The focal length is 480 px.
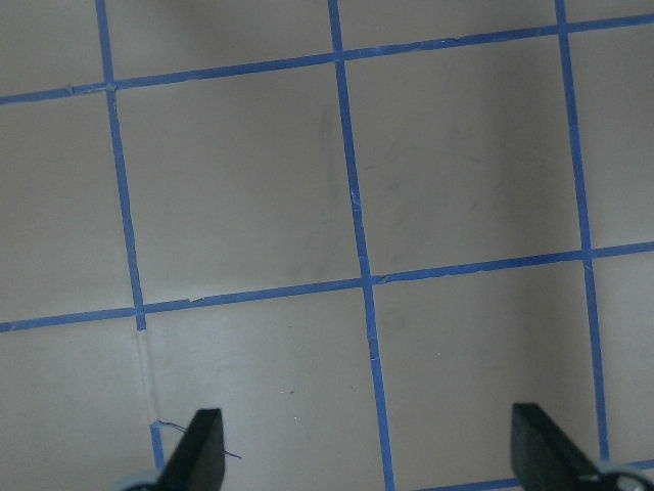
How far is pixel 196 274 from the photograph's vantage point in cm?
50.8

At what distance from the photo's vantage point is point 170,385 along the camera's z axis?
51.5 cm

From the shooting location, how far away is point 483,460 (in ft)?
1.708

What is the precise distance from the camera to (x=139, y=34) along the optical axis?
1.624 feet

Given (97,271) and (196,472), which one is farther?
(97,271)

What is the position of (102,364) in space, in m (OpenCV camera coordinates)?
(-0.245, 0.129, 0.513)

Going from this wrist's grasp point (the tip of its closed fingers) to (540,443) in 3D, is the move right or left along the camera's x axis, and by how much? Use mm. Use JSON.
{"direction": "right", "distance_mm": 44}

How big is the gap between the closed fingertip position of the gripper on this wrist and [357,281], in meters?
0.351

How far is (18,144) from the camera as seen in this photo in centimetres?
50.0

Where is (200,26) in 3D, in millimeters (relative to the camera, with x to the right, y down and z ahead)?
(-134, -229, 495)

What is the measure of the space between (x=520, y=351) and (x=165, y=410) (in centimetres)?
39.1

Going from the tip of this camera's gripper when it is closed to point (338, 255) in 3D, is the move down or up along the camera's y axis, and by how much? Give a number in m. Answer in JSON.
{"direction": "up", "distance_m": 0.047}

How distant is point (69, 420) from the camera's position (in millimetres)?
517

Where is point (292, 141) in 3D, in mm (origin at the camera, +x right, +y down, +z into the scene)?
(-38, -110, 501)

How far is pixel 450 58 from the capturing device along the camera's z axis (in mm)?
497

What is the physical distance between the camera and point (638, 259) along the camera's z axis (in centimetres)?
50.9

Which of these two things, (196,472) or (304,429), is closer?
(196,472)

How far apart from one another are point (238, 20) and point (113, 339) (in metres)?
0.362

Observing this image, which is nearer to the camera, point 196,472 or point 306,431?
point 196,472

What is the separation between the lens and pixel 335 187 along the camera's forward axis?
504 mm

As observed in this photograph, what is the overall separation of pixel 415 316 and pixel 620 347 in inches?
8.91

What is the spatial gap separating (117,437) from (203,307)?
0.568ft

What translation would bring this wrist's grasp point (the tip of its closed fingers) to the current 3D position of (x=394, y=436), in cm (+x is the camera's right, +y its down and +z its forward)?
(6.0, 15.0, 35.9)

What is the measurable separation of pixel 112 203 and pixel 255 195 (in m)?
0.152

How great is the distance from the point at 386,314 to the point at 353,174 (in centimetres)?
15.4
